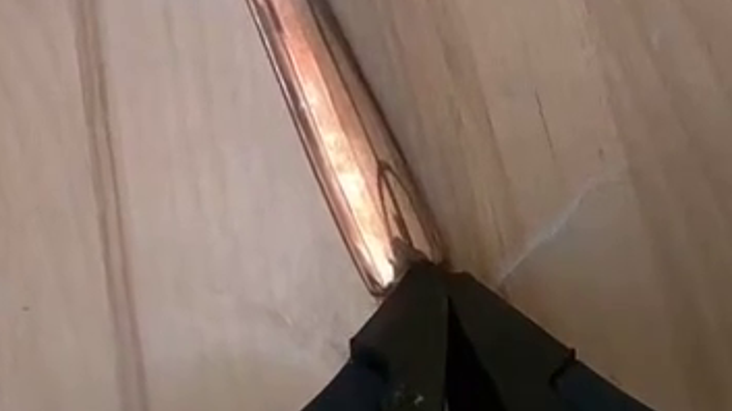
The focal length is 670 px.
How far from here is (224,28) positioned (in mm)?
127

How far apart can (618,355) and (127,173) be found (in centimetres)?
9.3

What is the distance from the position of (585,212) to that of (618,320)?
1.9 cm

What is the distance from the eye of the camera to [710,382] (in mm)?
109

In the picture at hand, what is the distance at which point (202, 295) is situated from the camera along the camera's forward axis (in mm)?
121

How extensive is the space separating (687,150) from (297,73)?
0.070 m

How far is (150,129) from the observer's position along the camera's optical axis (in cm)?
12.7

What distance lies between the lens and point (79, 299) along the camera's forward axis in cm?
12.4

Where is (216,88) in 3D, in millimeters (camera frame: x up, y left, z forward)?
(22, 28, 126)

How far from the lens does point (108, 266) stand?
0.124 m

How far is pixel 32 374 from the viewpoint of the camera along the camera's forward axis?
12.3cm

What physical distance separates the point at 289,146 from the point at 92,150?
0.038 meters

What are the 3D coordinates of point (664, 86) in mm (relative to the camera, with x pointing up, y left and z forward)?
(21, -53, 116)

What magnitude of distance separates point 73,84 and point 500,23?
8.2 cm

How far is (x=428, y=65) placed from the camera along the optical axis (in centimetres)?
12.2

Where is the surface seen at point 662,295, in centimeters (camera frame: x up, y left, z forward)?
(-1.5, -5.0, 11.2)

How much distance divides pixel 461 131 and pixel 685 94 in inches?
1.56

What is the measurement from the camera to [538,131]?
0.118 m
